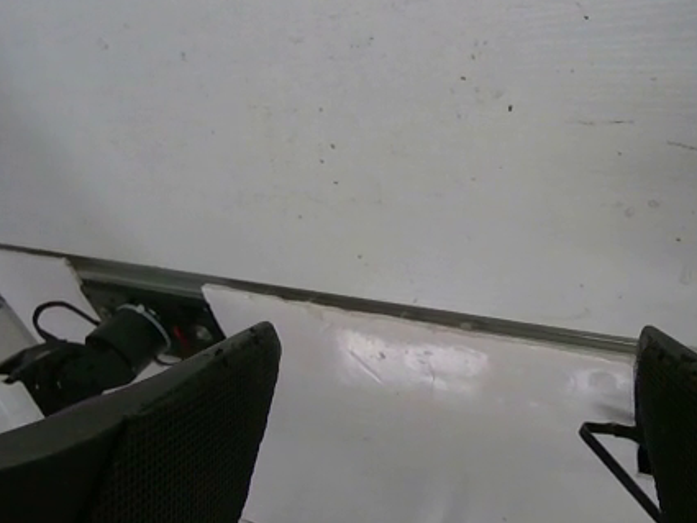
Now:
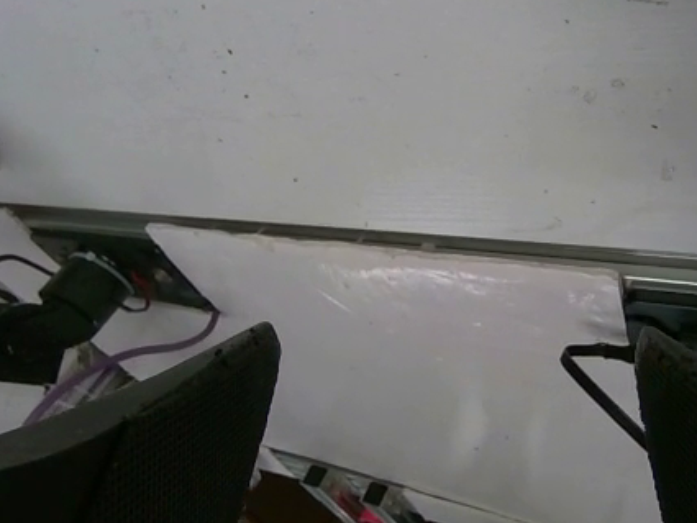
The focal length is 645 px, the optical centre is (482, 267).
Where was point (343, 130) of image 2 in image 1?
[415, 218]
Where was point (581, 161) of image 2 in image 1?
[615, 262]
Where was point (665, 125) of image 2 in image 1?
[686, 239]
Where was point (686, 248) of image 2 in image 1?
[694, 343]
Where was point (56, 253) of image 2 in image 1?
[102, 304]
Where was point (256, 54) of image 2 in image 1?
[355, 151]
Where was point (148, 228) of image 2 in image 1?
[204, 288]
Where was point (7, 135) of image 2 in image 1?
[96, 193]
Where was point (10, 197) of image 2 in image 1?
[73, 249]
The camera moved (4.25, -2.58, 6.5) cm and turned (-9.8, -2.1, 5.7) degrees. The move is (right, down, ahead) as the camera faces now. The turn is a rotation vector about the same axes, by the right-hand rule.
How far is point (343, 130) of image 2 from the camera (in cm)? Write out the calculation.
Same point in image 1: (415, 218)
Lens distortion: small
Corrected for the turn = (415, 218) rotated by (9.8, 2.1, -5.7) degrees = (427, 111)
Parallax in x = 427 - 343 = 84 px
Pixels from centre = 427 - 482 = -55 px
Depth = (focal length × move right - pixels from centre × move ahead) / parallax = (645 × 4.25 - (-55) × 6.5) / 84 = (2741.25 - (-357.5)) / 84 = 3098.75 / 84 = 36.9 cm
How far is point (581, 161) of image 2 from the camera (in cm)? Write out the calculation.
Same point in image 1: (615, 262)
Lens distortion: small
Corrected for the turn = (615, 262) rotated by (9.8, 2.1, -5.7) degrees = (636, 135)
Parallax in x = 636 - 581 = 55 px
Pixels from centre = 636 - 482 = 154 px
Depth = (focal length × move right - pixels from centre × move ahead) / parallax = (645 × 4.25 - 154 × 6.5) / 55 = (2741.25 - 1001) / 55 = 1740.25 / 55 = 31.6 cm
